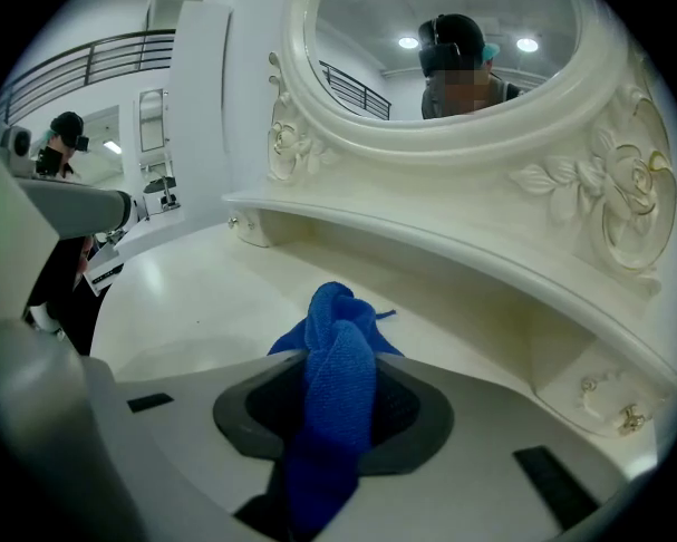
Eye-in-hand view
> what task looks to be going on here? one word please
wiping
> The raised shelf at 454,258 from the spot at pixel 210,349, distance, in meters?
About 0.201 meters apart.
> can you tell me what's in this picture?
a gripper is holding a blue cloth over a cream-white dressing table with carved flowers and a mirror, and a person wearing headgear shows up in the reflection.
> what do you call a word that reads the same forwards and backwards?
it's called a palindrome.
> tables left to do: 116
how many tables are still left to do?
there are 116 tables left to do.
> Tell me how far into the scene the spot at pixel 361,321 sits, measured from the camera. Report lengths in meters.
Depth: 0.108 meters.
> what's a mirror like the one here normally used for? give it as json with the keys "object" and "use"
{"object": "mirror", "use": "looking at your own reflection"}
